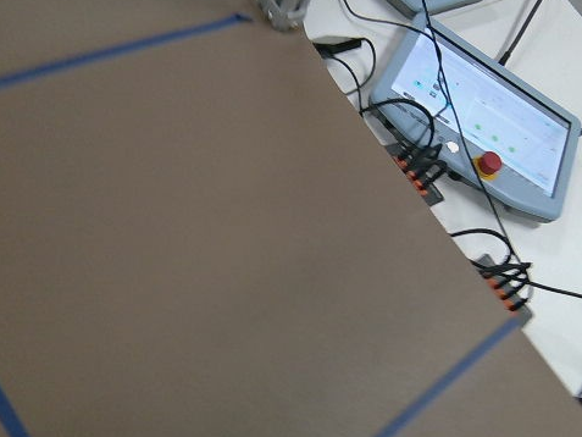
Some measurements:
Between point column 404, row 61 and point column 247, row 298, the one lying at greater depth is point column 404, row 61.
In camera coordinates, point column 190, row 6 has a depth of 57.5cm.
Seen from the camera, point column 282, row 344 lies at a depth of 44.6cm.
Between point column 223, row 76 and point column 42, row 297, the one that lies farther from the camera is point column 223, row 76.
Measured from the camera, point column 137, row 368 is 40.5cm away.
